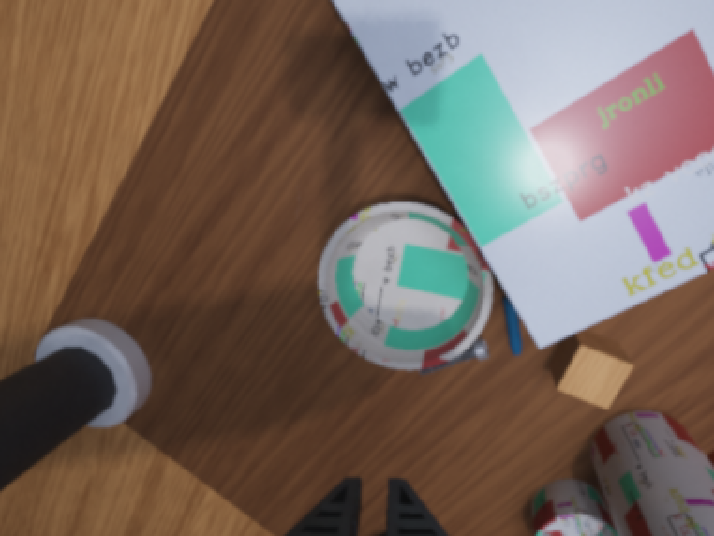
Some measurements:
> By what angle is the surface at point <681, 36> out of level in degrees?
0 degrees
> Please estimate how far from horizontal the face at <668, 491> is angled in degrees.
90 degrees
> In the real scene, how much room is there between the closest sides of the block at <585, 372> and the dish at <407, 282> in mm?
57 mm
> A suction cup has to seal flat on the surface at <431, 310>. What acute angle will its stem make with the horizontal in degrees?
90 degrees
